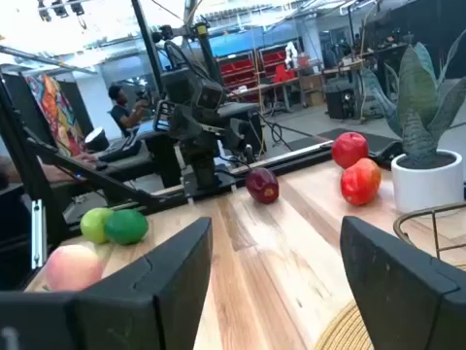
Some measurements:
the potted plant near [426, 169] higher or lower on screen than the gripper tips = higher
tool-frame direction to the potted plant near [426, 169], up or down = down
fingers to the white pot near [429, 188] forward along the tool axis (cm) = 31
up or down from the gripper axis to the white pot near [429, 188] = down
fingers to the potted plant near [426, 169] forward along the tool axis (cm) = 32
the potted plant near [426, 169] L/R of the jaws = right
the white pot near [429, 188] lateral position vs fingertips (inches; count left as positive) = -10
